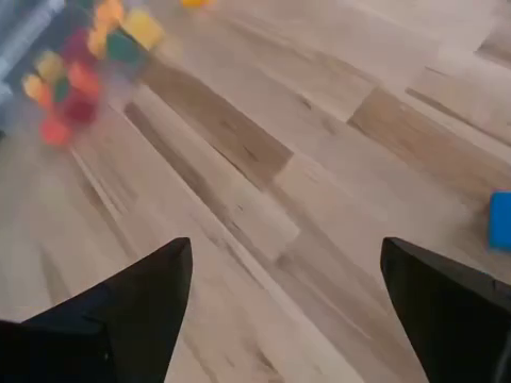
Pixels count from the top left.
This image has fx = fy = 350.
If you're looking at the small yellow cube near [49, 64] in the image and want to look at the yellow block near [141, 26] next, which way do you shift your gaze, left or right?
right
If the yellow block near [141, 26] were turned to face the small yellow cube near [49, 64], would it be facing to the right or left in the photo?
left
